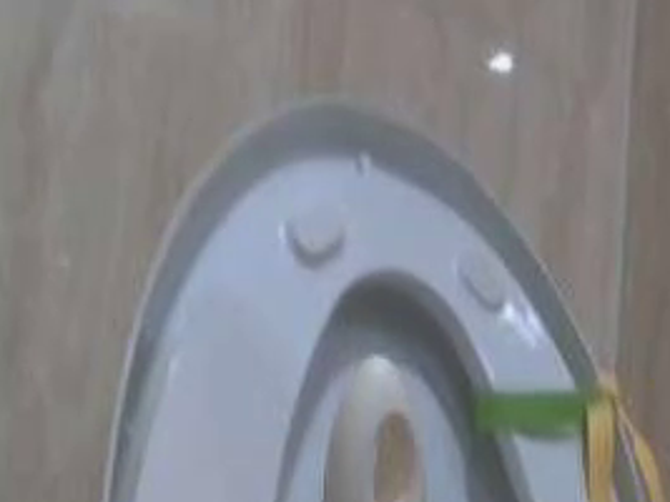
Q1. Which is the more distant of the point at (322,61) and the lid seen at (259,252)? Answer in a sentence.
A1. Measured from the camera, the farther of the point at (322,61) and the lid seen at (259,252) is the point at (322,61).

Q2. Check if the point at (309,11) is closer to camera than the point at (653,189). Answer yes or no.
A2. Yes.

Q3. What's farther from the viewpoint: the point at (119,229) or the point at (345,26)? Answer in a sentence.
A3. Of the point at (119,229) and the point at (345,26), the camera is farther from the point at (345,26).

